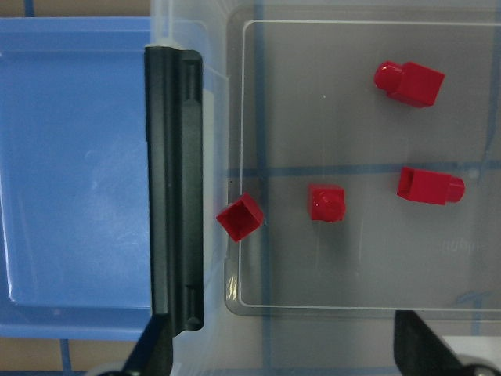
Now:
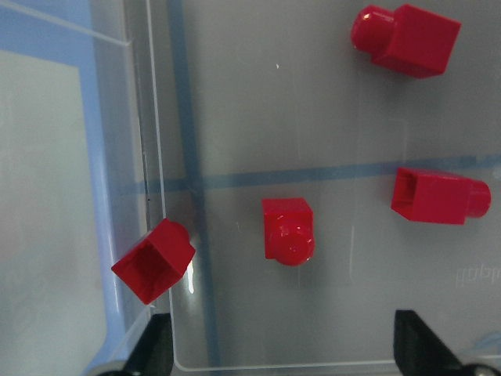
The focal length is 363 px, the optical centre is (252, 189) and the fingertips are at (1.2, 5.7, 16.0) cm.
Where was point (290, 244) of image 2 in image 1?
[331, 208]
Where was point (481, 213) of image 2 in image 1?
[457, 199]
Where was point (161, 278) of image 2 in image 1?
[244, 227]
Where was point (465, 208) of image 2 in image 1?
[446, 194]
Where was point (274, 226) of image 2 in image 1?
[318, 197]
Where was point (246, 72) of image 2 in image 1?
[303, 100]
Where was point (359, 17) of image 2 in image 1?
[380, 68]
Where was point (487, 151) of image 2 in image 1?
[464, 159]
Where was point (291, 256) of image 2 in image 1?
[331, 215]
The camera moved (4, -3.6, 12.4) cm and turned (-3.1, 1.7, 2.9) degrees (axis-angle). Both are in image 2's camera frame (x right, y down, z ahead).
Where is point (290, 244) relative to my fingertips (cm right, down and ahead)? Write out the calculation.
Match in image 1: (331, 208)
Lens distortion: small
Without the rotation = (331, 208) rotated by (3.1, -1.7, -2.9) degrees = (320, 185)
Disparity in y = 185 - 244 = -59 px
Pixels from centre = 185 - 189 = -4 px
Depth = (focal length * move down - pixels from centre * move ahead) / disparity = (363 * (-3.6) - (-4) * 12.4) / (-59) = (-1306.8 - (-49.6)) / (-59) = -1257.2 / (-59) = 21.3 cm
Right of the camera = (x - centre x) * depth / focal length = (290 - 252) * 21.3 / 363 = 2.2 cm
Down from the camera = (y - centre y) * depth / focal length = (244 - 189) * 21.3 / 363 = 3.2 cm
From the fingertips = (right, down, depth) - fingertips = (2.2, 3.2, 21.3) - (1.2, 5.7, 16.0) = (1.0, -2.5, 5.3) cm
Between the fingers? no
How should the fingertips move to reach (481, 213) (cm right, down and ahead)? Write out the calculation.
Match in image 1: (457, 199)
Lens distortion: small
Without the rotation = (457, 199) rotated by (3.1, -1.7, -2.9) degrees = (443, 169)
Disparity in y = 169 - 213 = -44 px
Pixels from centre = 169 - 189 = -20 px
Depth = (focal length * move down - pixels from centre * move ahead) / disparity = (363 * (-3.6) - (-20) * 12.4) / (-44) = (-1306.8 - (-248)) / (-44) = -1058.8 / (-44) = 24.1 cm
Right of the camera = (x - centre x) * depth / focal length = (481 - 252) * 24.1 / 363 = 15.2 cm
Down from the camera = (y - centre y) * depth / focal length = (213 - 189) * 24.1 / 363 = 1.6 cm
From the fingertips = (right, down, depth) - fingertips = (15.2, 1.6, 24.1) - (1.2, 5.7, 16.0) = (14.0, -4.1, 8.1) cm
Between the fingers? no
